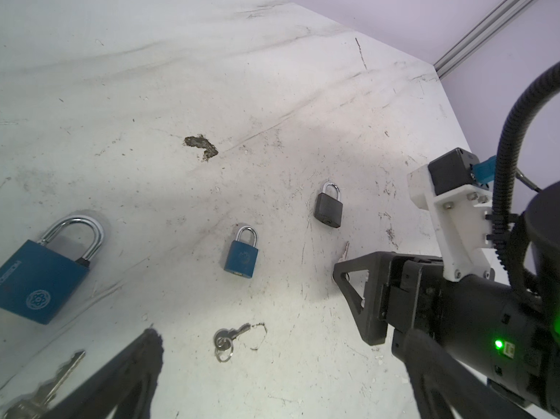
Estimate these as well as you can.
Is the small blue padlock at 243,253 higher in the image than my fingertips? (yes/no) Yes
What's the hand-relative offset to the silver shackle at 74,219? Left 14 centimetres, up 0 centimetres, forward 9 centimetres
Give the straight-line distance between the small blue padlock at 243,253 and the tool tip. About 12 centimetres
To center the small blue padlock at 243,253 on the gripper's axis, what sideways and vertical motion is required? Left 4 centimetres, down 4 centimetres
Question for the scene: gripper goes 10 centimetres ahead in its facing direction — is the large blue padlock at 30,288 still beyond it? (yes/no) No
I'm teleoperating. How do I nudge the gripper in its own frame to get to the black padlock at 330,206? Right 5 centimetres, down 4 centimetres, forward 18 centimetres
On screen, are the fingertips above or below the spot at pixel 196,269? Below
